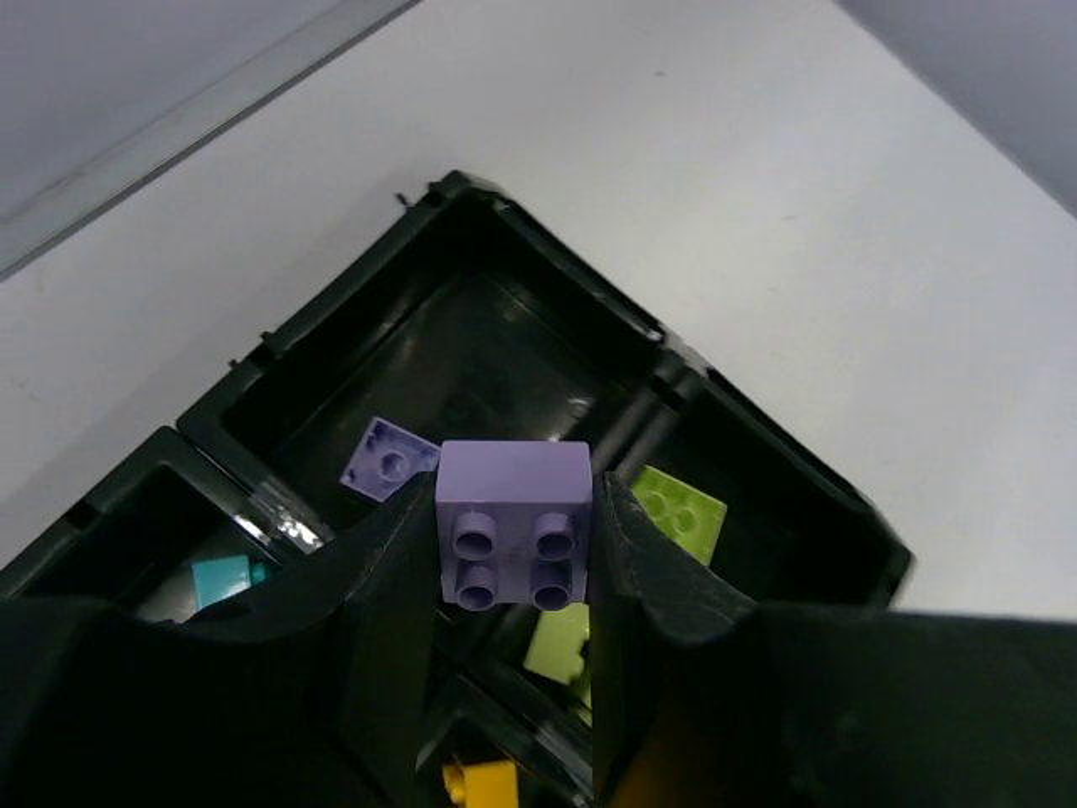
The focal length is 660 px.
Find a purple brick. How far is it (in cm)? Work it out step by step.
Location: (514, 497)
Opposite edges: (514, 441), (514, 601)
Size in pixels = 601 - 441 = 160 px
True size ≈ 3.4 cm
Distance from the camera = focal length × true size / size in pixels = 660 × 3.4 / 160 = 14.0 cm
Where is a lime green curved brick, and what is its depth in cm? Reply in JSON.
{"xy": [685, 514], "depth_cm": 30.0}
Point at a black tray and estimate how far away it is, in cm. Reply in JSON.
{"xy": [125, 546], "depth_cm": 22.2}
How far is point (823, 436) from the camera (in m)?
0.36
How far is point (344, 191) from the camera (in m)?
0.33
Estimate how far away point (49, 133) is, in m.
0.29
